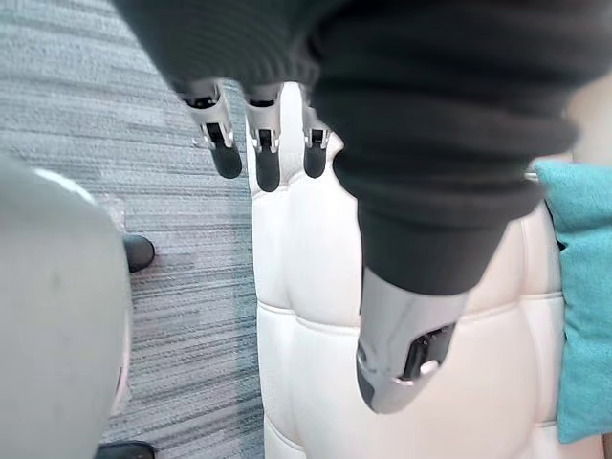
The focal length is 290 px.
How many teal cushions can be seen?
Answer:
Just one
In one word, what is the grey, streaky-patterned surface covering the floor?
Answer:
Carpet
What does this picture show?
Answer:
A robot hand with metal-jointed, dark-tipped fingers is held above a padded white seat with a teal cushion, beside a grey striped carpet.
Guess how far point (214, 420) is from the lens. In centimeters, please.
Answer:
58.2 cm
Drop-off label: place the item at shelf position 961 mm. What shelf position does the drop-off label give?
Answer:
961 mm
Camera-to-blue cushion located at (583, 297) range (centimeters)?
Answer:
42.5 cm
